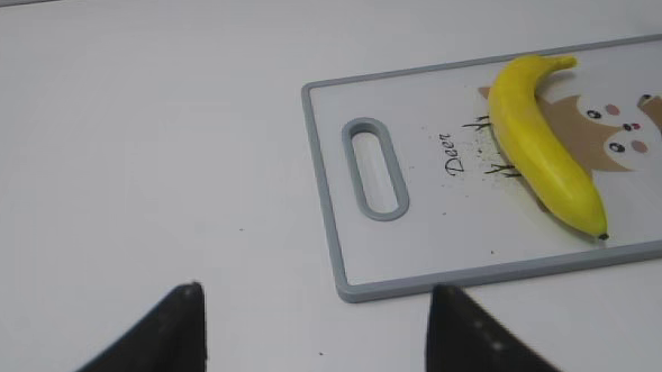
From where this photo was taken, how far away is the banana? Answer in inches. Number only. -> 15.6
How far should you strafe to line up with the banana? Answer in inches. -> 6.9 to the right
